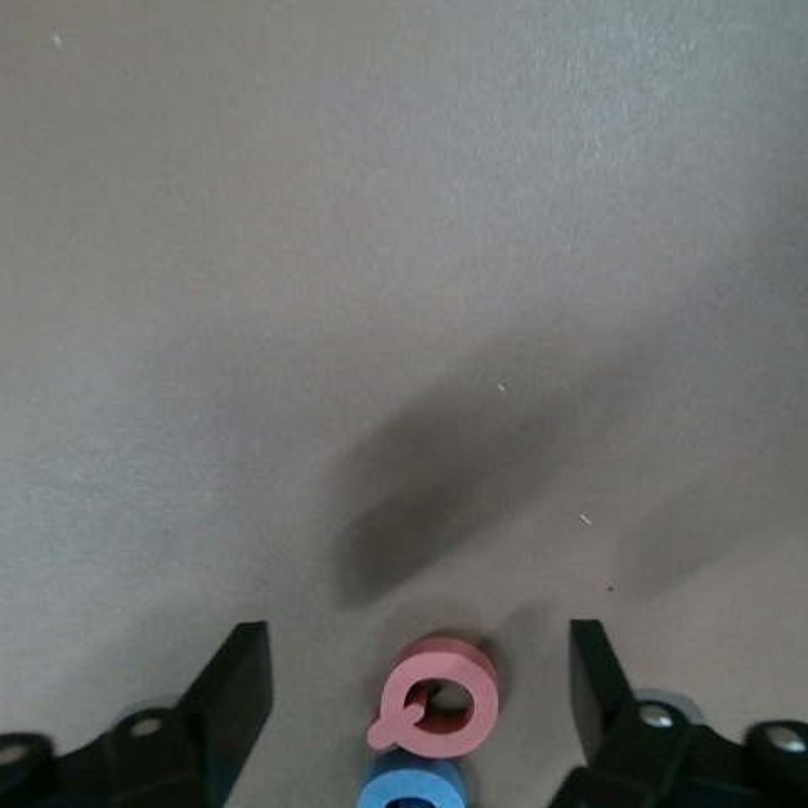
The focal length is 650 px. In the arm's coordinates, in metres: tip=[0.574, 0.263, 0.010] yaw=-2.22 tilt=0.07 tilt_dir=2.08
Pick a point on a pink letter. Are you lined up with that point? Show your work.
Pink letter: at (440, 691)
Where the gripper would land: (423, 612)
Offset right in the image ≈ 0.004 m
Offset up in the image ≈ -0.025 m
Image right, in the arm's axes = (cos(yaw), sin(yaw)) = (cos(-2.22), sin(-2.22)) = (-0.605, -0.797)
Image up, in the arm's axes = (-sin(yaw), cos(yaw)) = (0.797, -0.605)
Move = offset right × image right + offset up × image up = 0.004 × (-0.605, -0.797) + (-0.025) × (0.797, -0.605) = (-0.022, 0.012) m
New position = tip + move = (0.574, 0.263) + (-0.022, 0.012) = (0.552, 0.275) m
Length of the move = √((-0.022)² + 0.012²) = 0.025 m
Lined up (within 0.02 m)? 0.025 ≥ 0.02, so no
